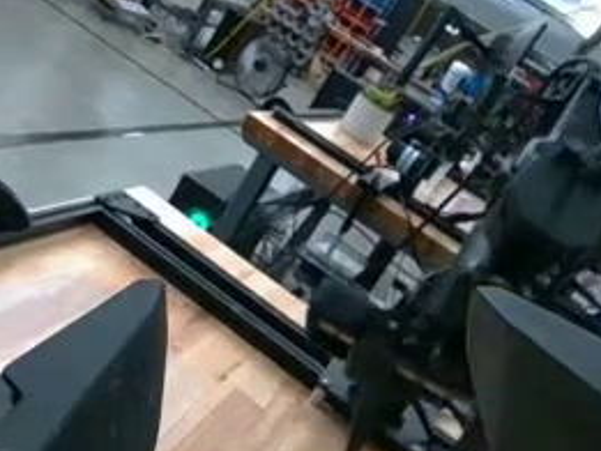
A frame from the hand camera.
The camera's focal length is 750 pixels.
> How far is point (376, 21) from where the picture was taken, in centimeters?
Around 471.9 centimeters.
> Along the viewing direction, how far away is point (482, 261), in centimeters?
Around 48.6 centimeters.
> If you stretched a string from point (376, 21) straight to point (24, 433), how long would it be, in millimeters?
Around 4863 millimeters.
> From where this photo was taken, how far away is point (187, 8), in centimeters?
Around 537.4 centimeters.
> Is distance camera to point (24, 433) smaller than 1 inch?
No.
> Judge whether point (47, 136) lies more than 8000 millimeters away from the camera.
No.
